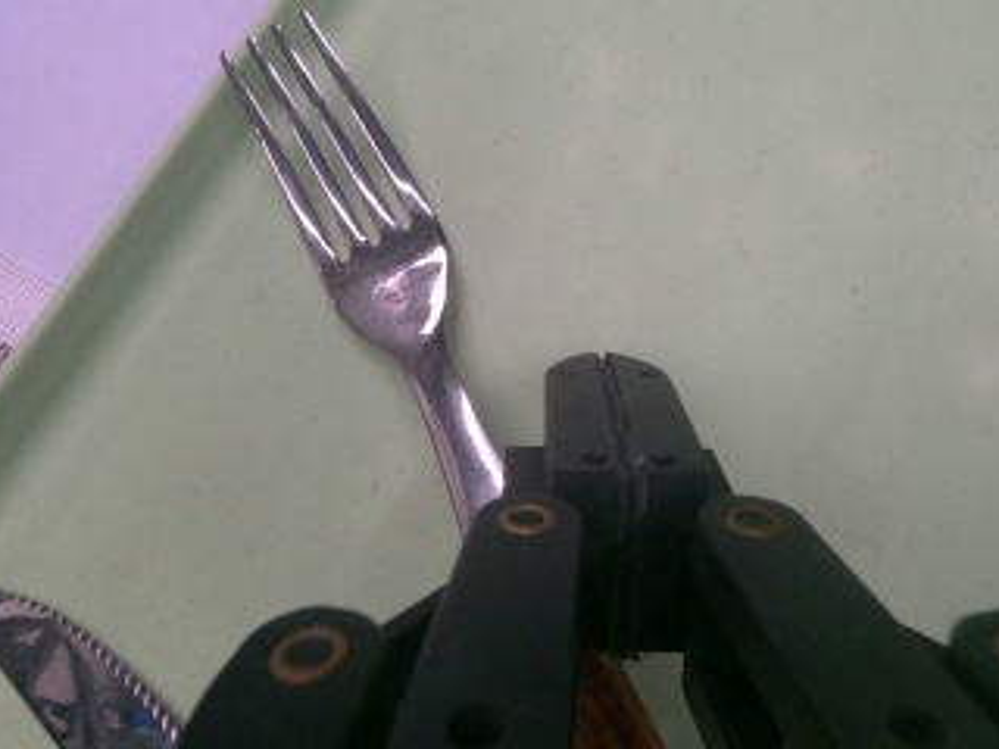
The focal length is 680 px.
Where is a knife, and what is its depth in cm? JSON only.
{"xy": [95, 706], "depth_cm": 11.3}
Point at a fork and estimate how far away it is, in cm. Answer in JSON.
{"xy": [382, 248], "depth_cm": 12.8}
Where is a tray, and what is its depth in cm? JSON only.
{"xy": [835, 207], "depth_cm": 12.0}
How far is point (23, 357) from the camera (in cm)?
12.1
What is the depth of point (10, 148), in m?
0.153
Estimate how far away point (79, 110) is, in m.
0.153
